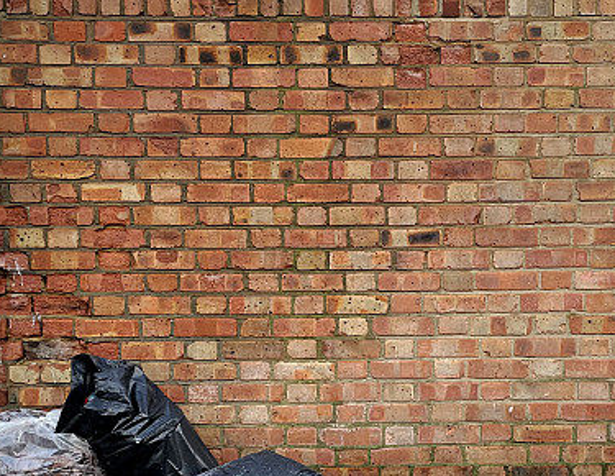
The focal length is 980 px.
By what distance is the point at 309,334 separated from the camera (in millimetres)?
4640

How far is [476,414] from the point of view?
15.1 feet

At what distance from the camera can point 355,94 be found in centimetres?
464

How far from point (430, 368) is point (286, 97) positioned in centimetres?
145

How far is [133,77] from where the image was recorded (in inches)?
183

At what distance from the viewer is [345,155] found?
464 cm

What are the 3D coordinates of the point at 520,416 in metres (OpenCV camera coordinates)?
(1.03, 0.86, 4.60)

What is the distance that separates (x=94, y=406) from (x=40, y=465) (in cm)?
32

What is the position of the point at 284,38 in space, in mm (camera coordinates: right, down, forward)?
(-101, -921, 4654)

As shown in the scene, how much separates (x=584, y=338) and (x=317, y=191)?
147cm

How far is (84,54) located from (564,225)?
2378mm

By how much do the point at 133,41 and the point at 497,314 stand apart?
6.96 ft

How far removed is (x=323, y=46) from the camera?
464cm

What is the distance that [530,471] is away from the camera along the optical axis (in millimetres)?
4590

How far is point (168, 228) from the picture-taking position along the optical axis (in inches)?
183

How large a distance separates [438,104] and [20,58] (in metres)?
1.93

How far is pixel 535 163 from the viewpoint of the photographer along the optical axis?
4.62 meters

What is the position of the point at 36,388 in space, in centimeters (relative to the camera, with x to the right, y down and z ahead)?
(-127, 71, 465)
